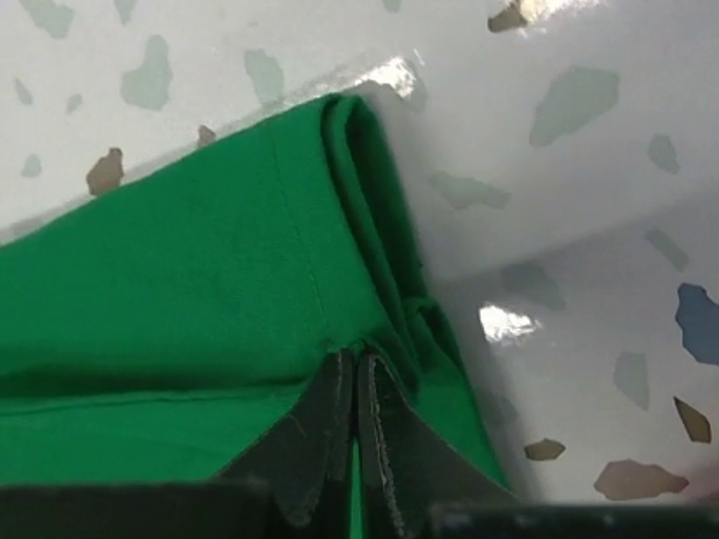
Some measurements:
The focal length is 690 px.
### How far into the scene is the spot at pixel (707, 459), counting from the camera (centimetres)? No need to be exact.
15 centimetres

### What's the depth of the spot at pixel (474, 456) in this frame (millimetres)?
174 millimetres

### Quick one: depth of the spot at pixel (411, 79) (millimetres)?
152 millimetres

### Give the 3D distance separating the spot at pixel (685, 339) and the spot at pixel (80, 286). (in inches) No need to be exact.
7 inches

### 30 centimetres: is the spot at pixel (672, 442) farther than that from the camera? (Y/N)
N

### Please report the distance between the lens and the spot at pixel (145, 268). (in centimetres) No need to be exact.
20 centimetres

